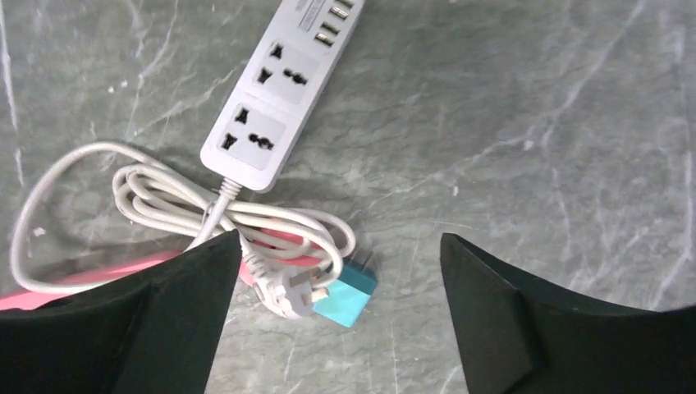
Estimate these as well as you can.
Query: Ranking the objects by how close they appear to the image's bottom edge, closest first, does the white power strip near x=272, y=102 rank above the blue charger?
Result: no
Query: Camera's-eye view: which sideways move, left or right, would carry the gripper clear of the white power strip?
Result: right
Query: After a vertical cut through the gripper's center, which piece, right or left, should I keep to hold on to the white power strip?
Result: left
